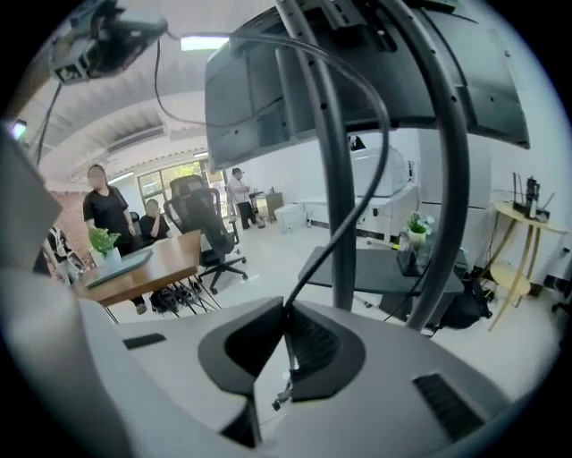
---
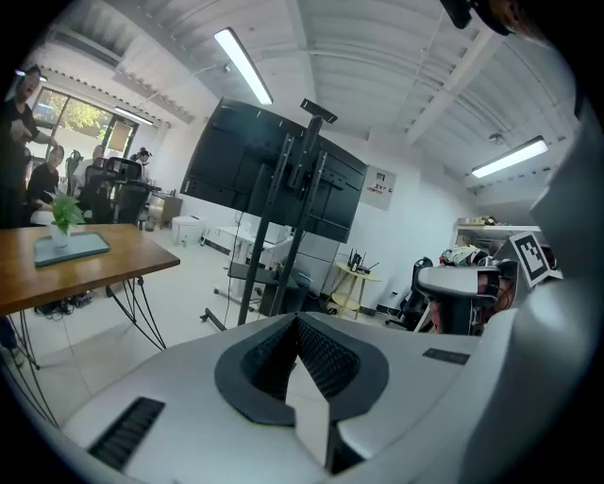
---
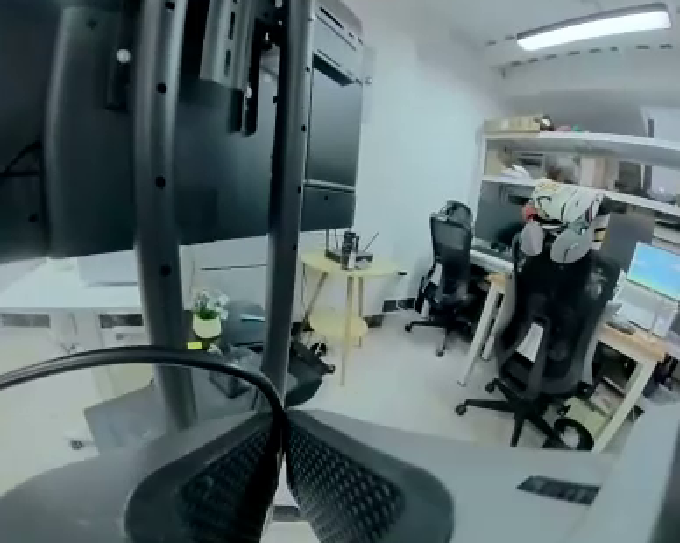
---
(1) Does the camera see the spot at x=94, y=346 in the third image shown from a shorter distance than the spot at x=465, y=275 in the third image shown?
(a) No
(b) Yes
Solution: b
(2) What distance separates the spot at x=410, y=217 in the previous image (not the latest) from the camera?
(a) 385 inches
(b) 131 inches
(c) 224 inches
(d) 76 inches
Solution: d
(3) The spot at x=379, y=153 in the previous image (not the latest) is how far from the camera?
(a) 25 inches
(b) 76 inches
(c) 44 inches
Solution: b
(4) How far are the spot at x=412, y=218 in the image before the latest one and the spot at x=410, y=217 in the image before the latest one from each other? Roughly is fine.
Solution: 2 inches
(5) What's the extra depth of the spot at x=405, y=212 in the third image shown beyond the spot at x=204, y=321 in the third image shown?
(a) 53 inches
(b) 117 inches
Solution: a
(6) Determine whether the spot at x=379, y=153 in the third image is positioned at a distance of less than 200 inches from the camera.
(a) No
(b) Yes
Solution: b
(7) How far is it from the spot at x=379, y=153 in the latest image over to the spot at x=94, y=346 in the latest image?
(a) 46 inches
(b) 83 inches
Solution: b
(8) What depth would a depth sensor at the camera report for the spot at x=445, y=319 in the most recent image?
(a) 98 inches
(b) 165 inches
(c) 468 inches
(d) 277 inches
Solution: a
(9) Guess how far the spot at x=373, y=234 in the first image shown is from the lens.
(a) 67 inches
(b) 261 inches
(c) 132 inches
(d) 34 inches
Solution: a
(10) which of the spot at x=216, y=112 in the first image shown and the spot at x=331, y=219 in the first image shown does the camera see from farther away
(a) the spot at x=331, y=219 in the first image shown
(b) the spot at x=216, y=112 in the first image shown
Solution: b
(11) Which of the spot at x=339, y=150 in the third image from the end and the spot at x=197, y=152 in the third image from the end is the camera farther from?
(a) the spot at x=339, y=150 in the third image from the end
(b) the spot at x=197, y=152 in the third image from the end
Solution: b
